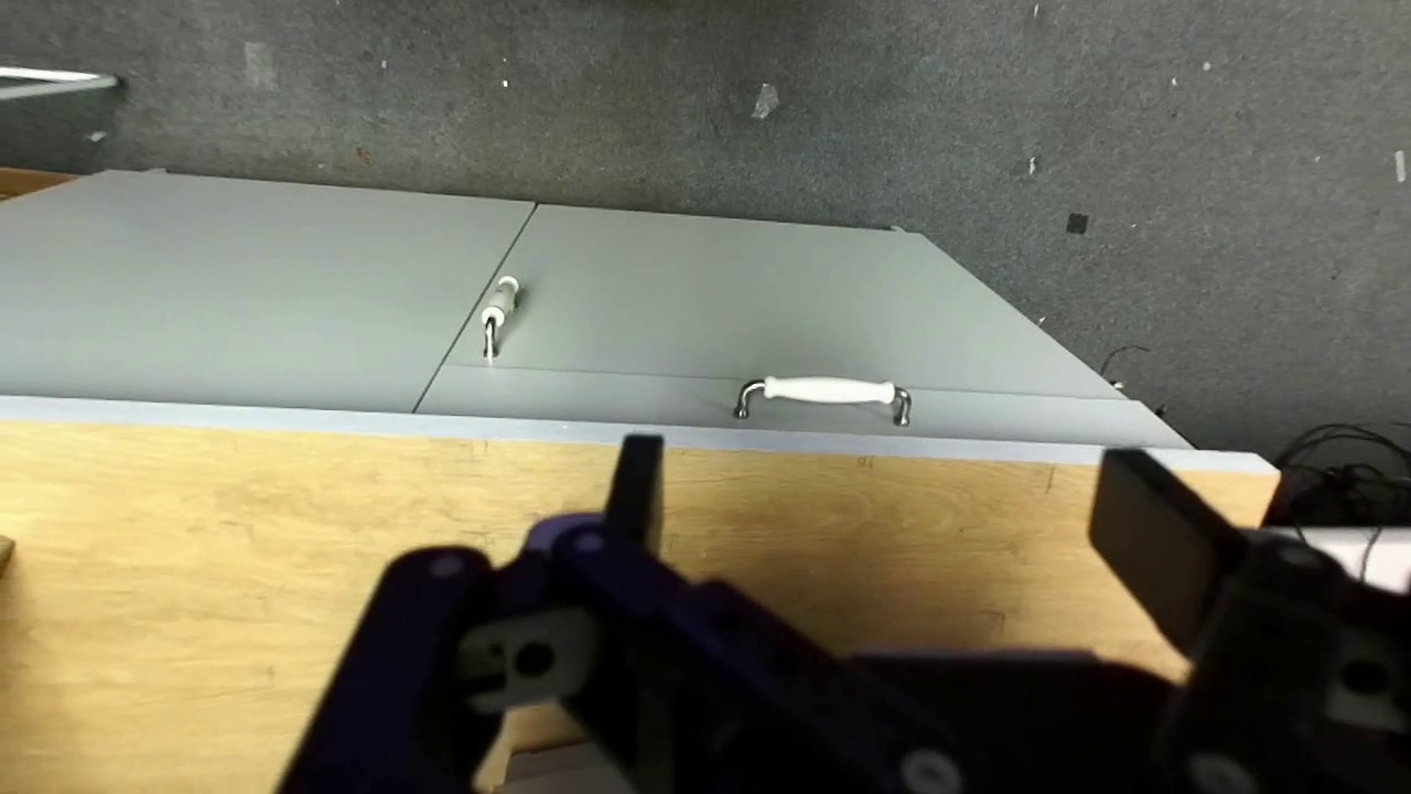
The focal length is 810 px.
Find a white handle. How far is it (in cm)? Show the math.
Location: (830, 390)
Edges: (738, 395), (911, 403)
Size in the image = √((911 − 738)² + (403 − 395)²) = 173 px
Real size ≈ 12.9 cm
Distance from the camera = focal length × real size ÷ size in the image = 810 × 12.9 ÷ 173 = 60.4 cm
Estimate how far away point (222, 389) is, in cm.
51.7
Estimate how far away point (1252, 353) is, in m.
1.501
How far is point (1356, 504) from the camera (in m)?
1.607
